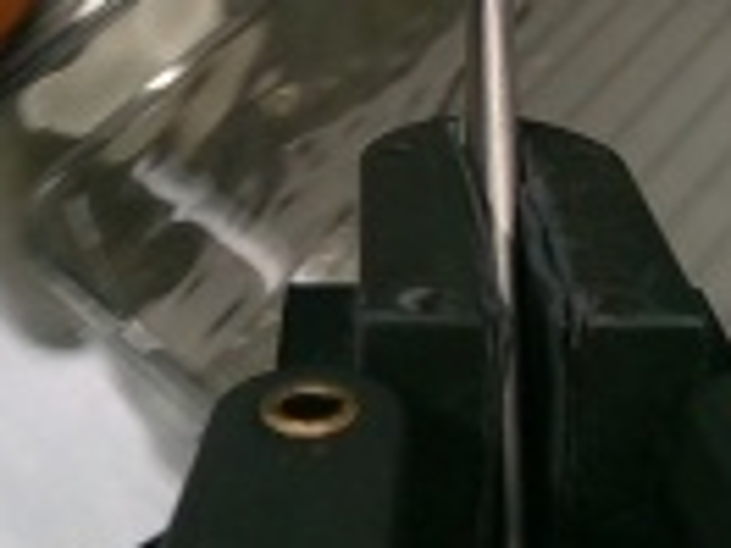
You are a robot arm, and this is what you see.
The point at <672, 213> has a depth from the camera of 0.242 metres.
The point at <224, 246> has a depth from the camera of 0.243 metres.
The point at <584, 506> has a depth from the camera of 0.079 metres.
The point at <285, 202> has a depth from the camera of 0.245 metres.
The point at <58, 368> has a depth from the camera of 0.233 metres.
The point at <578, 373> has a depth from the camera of 0.076 metres.
